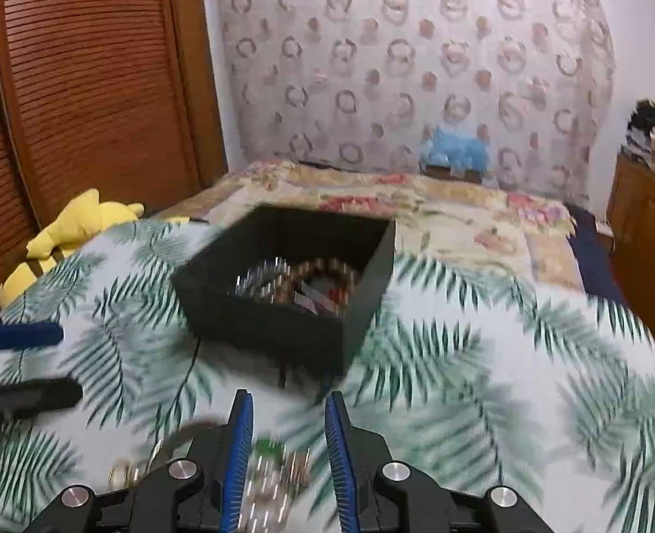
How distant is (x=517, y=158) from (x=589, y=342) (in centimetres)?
185.5

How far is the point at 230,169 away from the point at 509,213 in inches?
76.61

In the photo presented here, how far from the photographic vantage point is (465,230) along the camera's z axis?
102.5cm

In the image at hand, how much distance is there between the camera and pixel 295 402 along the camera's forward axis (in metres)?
0.207

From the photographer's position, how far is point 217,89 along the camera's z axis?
2.126m

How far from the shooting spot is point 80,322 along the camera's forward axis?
0.921 ft

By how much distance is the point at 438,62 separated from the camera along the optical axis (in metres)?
1.669

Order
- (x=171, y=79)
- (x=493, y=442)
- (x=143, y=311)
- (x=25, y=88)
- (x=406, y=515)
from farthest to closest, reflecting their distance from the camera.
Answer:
(x=171, y=79)
(x=25, y=88)
(x=143, y=311)
(x=493, y=442)
(x=406, y=515)

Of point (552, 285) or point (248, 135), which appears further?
point (248, 135)

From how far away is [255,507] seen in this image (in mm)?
140

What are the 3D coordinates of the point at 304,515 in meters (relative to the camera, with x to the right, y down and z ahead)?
(-0.008, 0.121, 0.145)

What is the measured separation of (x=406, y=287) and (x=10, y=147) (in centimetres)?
103.6

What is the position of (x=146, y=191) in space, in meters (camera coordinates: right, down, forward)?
(-0.642, -0.289, 1.160)

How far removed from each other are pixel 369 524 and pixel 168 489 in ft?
0.144

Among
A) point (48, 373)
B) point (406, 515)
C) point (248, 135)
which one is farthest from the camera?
point (248, 135)

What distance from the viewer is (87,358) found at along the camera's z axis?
0.788 feet

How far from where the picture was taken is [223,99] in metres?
2.170

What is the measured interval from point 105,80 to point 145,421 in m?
1.151

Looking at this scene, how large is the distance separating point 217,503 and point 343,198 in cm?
124.0

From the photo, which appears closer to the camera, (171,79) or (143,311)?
(143,311)

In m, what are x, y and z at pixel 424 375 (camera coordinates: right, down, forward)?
(0.065, 0.069, 0.219)

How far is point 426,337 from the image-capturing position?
0.817 ft

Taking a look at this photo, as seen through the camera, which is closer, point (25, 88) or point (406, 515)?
point (406, 515)
